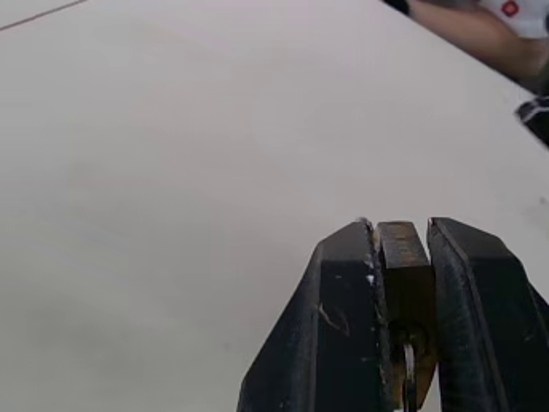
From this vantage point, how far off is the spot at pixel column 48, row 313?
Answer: 22.2cm
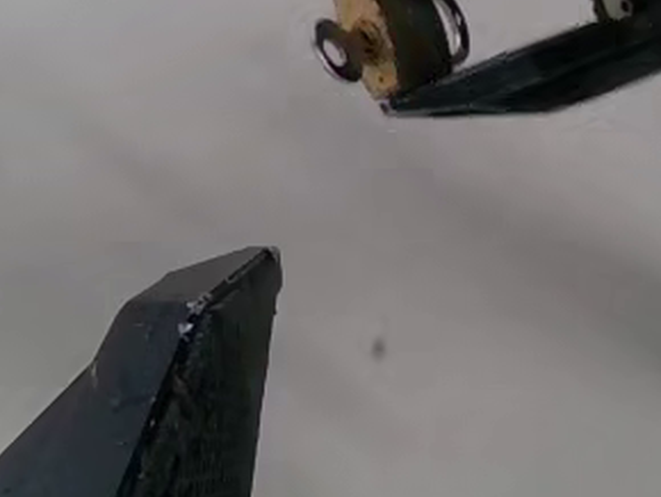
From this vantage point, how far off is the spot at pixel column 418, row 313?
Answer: 25.8cm
